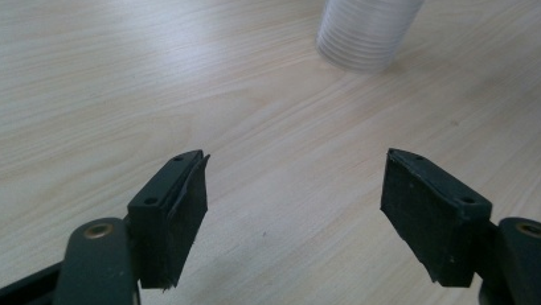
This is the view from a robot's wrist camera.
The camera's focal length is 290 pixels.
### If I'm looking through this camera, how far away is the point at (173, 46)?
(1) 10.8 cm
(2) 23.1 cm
2

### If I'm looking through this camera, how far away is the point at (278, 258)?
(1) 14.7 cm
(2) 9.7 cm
1

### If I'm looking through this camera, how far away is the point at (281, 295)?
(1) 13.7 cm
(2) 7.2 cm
1

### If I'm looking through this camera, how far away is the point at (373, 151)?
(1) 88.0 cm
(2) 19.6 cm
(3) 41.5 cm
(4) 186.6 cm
2

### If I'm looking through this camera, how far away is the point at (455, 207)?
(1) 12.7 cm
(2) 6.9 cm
2

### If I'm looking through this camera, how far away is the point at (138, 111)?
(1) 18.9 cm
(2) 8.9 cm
1

